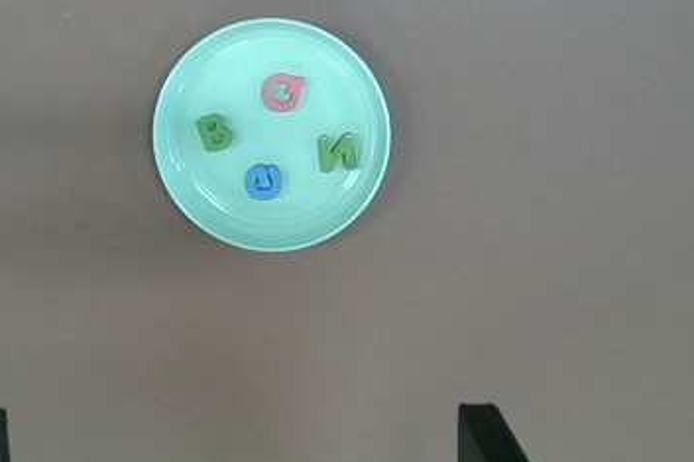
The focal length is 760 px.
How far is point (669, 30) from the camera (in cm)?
62.9
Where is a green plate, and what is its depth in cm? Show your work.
Position in the image: (272, 130)
Opposite edges: (154, 134), (390, 134)
Size in pixels = 390 - 154 = 236 px
Physical size ≈ 19.8 cm
Depth = focal length * physical size / size in pixels = 760 * 19.8 / 236 = 63.8 cm
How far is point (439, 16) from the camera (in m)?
0.635
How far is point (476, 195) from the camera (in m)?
0.664
